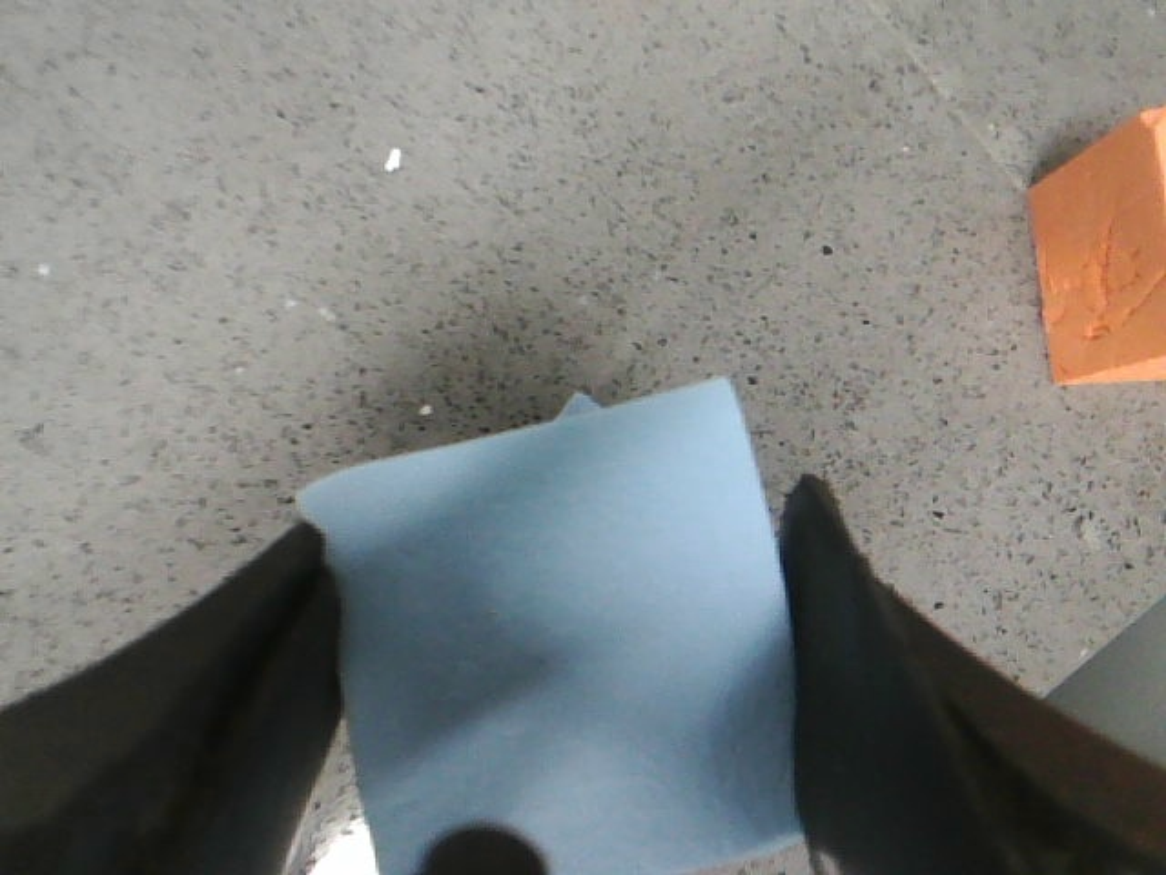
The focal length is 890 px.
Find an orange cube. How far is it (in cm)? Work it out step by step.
Pixel: (1099, 208)
Endpoints: (1097, 143), (1097, 381)
Size in pixels = 381 − 143 = 238 px
True size ≈ 6.6 cm
Distance = focal length × true size / size in pixels = 890 × 6.6 / 238 = 24.7 cm
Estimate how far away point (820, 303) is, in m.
0.274
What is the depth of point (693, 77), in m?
0.283
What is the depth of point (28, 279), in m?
0.264
